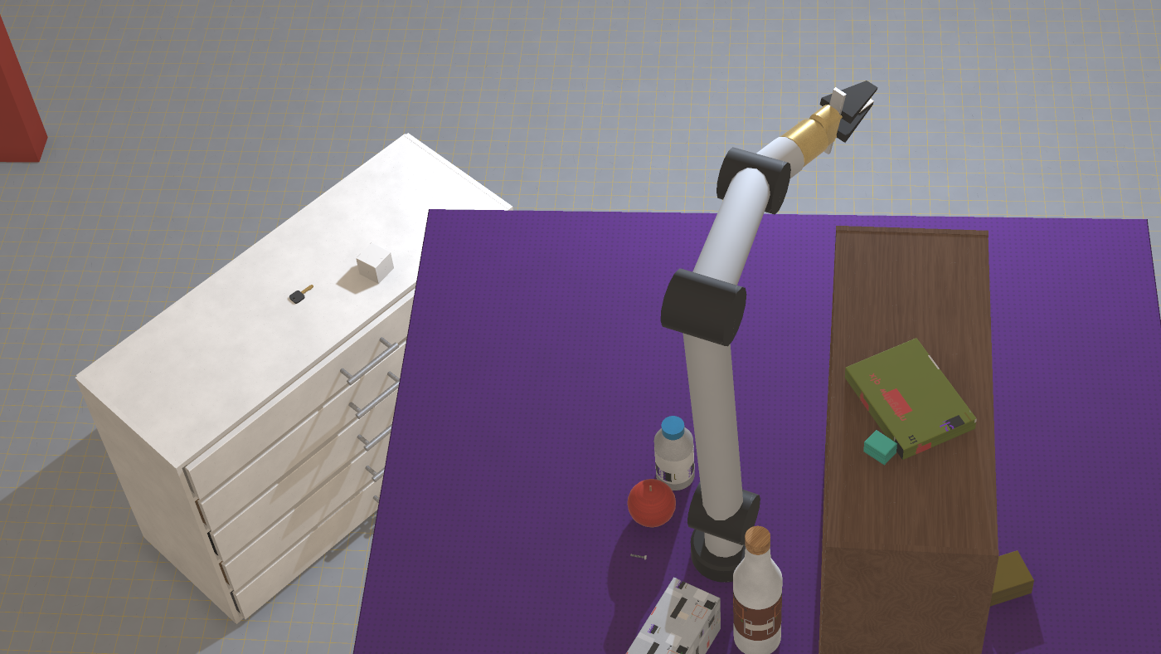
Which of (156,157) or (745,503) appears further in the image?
(156,157)

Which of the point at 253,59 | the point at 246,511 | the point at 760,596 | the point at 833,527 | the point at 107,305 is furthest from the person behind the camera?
the point at 253,59

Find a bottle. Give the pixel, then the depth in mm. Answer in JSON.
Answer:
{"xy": [757, 596], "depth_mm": 2408}

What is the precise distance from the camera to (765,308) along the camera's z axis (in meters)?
2.87

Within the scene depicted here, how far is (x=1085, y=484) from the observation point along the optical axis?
264.8 centimetres

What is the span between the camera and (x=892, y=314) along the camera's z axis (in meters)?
2.26

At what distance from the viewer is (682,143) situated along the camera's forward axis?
4249 millimetres

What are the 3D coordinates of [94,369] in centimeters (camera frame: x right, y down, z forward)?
(-81.2, 7.1, 333.7)

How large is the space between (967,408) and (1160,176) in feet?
7.01

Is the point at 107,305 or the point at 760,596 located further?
the point at 107,305

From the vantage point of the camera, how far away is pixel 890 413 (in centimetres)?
215.2

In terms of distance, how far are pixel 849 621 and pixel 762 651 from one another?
34.1cm

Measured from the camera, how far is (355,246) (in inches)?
136.68

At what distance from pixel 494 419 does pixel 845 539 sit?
0.81 m

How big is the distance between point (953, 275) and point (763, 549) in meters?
0.39

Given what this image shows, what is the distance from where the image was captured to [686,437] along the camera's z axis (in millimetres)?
2624

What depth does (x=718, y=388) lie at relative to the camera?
7.371 feet

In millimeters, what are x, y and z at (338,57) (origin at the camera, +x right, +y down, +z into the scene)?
(-544, -605, 4489)

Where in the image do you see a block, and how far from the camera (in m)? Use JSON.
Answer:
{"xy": [1011, 578], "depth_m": 2.528}
